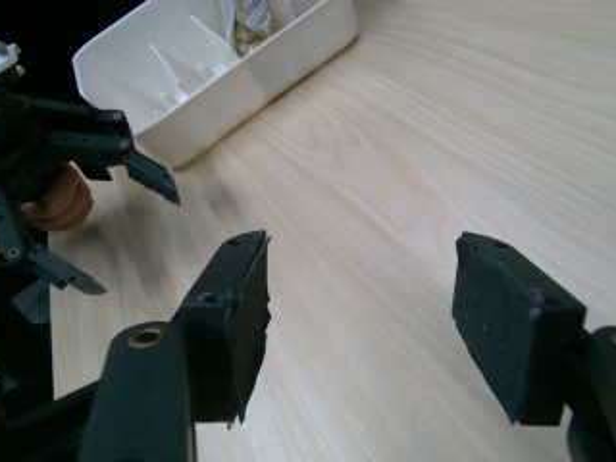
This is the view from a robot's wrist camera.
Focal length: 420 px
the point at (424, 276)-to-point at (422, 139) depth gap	5.8 centimetres
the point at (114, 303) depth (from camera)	30.5 centimetres
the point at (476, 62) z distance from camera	28.9 centimetres
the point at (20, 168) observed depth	26.2 centimetres
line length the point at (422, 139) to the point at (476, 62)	7.8 centimetres
